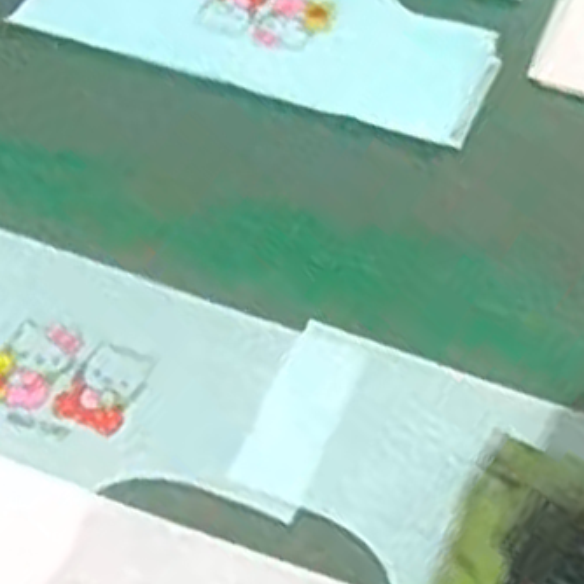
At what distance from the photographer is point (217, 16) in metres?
0.87

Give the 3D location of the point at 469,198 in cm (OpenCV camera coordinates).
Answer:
(10.3, -5.4, 77.2)

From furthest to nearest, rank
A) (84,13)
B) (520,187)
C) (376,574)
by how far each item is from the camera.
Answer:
1. (84,13)
2. (520,187)
3. (376,574)

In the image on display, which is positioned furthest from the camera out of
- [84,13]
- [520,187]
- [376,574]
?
[84,13]

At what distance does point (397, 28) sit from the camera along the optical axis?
861 mm

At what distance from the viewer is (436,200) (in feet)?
2.54

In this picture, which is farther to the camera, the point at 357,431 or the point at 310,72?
the point at 310,72

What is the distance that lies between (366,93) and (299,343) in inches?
7.94

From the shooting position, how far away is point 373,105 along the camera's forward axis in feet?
2.68

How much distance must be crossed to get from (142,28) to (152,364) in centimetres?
27.0

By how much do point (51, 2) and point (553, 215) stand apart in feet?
1.21

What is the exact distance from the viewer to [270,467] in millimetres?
656

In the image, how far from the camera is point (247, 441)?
2.165 feet

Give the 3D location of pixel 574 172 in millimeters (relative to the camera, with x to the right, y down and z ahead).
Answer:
(166, -70, 781)

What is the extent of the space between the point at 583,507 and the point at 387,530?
148 mm

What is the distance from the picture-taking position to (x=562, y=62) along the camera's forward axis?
84.2 cm

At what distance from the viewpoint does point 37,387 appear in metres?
0.68

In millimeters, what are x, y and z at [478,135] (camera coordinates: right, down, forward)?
(113, -95, 809)

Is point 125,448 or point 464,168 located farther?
point 464,168

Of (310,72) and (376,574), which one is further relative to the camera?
(310,72)

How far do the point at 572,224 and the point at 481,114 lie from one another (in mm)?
106

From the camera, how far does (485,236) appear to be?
2.460 feet
